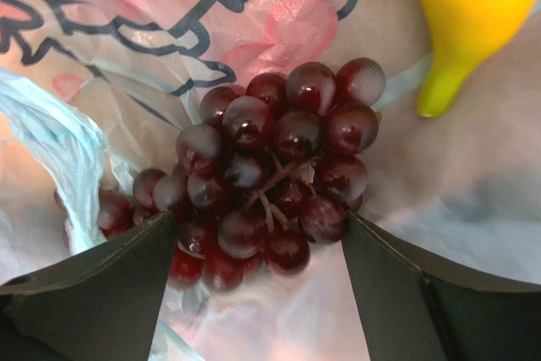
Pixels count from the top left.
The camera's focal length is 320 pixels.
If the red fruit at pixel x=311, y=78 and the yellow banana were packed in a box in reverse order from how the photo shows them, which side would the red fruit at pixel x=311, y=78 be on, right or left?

Right

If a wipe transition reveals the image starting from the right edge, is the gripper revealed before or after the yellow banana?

After

